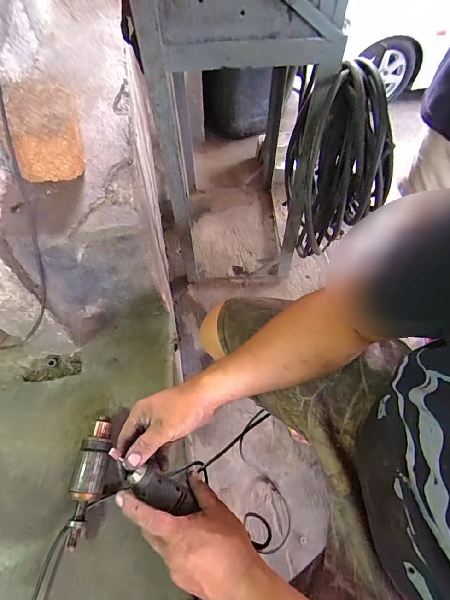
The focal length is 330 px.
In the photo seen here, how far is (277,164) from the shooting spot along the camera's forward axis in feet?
5.033

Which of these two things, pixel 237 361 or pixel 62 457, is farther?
pixel 62 457

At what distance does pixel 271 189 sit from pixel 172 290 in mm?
615

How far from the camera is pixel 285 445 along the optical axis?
83.0 cm

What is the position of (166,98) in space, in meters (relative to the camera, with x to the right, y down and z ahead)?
(-0.103, -0.357, 0.577)

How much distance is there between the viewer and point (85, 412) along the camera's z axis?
2.023 feet

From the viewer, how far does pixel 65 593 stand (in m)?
0.479

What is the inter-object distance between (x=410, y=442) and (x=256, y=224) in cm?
100.1

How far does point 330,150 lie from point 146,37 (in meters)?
0.398

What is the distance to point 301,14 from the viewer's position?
0.494 m

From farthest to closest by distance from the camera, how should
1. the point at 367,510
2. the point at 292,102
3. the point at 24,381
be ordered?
1. the point at 292,102
2. the point at 24,381
3. the point at 367,510

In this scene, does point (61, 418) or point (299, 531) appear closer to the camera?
point (61, 418)

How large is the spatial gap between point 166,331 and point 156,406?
0.280 m

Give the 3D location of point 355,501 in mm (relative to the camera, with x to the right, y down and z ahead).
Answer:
(168, 260, 426)

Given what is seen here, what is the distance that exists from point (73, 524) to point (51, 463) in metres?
0.117

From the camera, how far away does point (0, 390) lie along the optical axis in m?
0.627

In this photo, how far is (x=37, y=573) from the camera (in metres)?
0.494

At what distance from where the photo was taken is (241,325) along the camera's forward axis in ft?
1.807

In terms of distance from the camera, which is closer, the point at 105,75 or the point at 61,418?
the point at 61,418

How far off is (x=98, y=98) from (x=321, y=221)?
540 mm

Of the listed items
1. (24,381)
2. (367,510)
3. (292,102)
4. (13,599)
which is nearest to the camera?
(367,510)

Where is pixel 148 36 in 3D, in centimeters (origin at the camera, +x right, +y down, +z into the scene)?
(-11.4, -39.0, 48.0)

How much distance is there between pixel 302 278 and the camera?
3.619 feet
